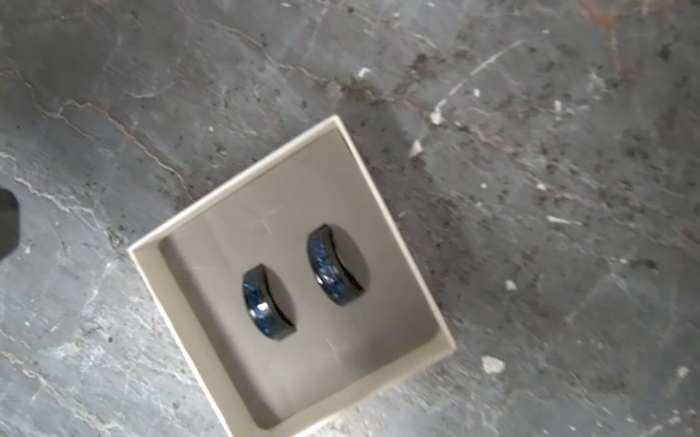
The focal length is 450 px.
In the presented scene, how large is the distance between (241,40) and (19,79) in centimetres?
8.0

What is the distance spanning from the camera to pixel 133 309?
0.162 metres

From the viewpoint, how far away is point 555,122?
0.151 meters

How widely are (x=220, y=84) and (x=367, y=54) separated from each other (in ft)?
0.168

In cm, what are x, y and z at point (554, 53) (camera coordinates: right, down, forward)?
(6.7, -5.1, 14.9)

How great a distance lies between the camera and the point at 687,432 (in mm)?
156

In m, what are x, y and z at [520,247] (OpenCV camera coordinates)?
(0.058, 0.010, 0.154)

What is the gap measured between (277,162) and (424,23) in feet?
0.215

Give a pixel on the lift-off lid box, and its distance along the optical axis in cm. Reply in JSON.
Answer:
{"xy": [199, 345], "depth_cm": 15.7}

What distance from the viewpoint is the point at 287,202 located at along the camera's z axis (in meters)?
0.156

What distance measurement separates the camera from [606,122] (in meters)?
0.150

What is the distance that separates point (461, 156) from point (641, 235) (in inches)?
2.60

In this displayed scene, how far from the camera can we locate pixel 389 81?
15.3 centimetres

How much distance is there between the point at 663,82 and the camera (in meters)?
0.148

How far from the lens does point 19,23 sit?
0.157 metres
